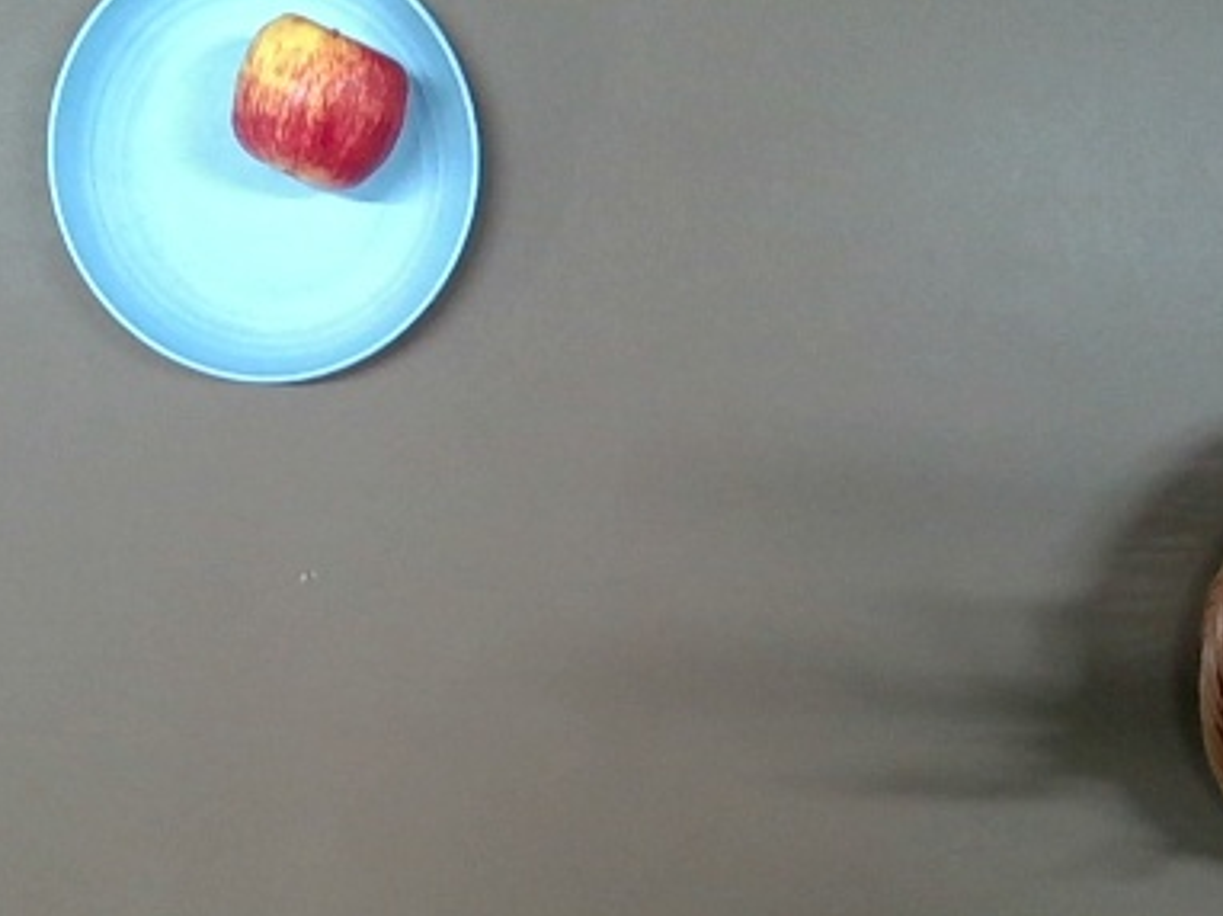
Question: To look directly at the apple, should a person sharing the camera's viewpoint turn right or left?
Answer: left

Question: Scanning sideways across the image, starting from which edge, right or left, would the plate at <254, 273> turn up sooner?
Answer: left

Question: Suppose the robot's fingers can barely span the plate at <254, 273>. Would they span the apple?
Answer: yes

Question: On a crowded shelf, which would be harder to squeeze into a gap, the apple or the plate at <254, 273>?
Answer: the plate

